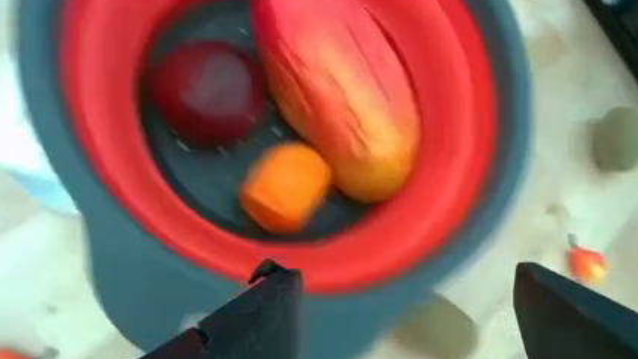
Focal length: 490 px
Robot, how far are your fingertips from the dark red ball located at <205, 92>?
0.138 m
